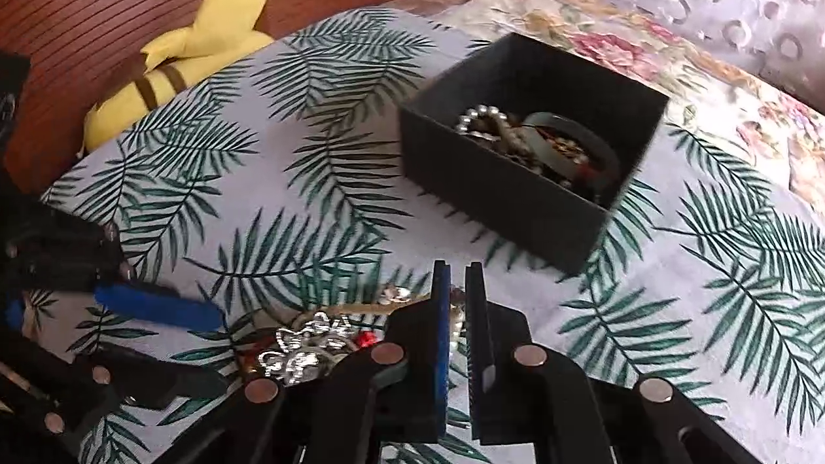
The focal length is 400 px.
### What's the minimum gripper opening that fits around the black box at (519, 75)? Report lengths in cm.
Just about 14 cm.

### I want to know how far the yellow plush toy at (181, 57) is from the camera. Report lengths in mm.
Close to 526 mm.

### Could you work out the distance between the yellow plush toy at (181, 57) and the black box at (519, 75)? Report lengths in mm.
It's about 560 mm.

